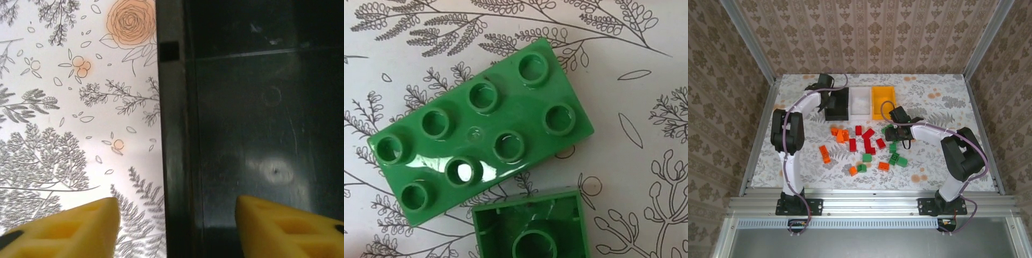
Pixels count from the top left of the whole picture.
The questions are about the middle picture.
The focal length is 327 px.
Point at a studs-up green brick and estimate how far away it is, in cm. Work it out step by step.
Position in the image: (482, 130)
Opposite edges: (386, 181), (570, 85)
Apparent span = sqrt((570 - 386)**2 + (181 - 85)**2) = 208 px
Actual span ~ 6.2 cm
Distance = focal length * actual span / apparent span = 327 * 6.2 / 208 = 9.7 cm
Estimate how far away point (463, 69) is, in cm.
11.5
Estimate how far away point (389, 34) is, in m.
0.12
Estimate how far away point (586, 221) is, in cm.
11.4
